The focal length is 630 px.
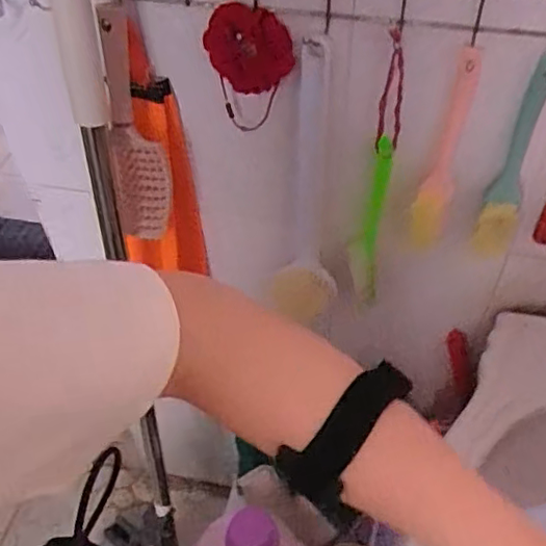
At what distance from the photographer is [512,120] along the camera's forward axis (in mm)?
567

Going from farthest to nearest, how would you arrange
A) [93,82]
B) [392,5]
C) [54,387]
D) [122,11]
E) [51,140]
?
[51,140] → [93,82] → [122,11] → [392,5] → [54,387]

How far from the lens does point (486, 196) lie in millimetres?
616

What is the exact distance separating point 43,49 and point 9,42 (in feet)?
0.131

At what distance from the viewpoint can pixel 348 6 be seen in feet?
1.695

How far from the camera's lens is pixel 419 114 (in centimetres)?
58.3

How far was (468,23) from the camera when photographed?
507mm

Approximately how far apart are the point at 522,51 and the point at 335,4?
0.522 ft

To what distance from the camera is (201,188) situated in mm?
711

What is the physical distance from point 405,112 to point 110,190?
1.000 ft

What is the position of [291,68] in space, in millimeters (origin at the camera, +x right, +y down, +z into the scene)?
(17, -179, 558)

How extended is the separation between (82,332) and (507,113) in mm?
453

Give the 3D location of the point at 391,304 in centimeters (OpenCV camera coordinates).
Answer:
(15.2, 4.0, 79.7)

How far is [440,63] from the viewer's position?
0.540 m

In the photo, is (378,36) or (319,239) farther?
(319,239)

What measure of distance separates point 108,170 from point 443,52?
0.337m

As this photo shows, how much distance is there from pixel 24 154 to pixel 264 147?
307 millimetres

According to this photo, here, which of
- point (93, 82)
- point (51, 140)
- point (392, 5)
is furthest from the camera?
point (51, 140)

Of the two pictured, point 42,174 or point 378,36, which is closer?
point 378,36

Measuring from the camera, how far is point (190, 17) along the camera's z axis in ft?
1.804

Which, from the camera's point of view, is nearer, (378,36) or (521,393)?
(378,36)

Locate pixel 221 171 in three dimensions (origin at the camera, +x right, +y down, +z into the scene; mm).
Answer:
(-55, -109, 686)

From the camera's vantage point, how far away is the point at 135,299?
0.273 metres
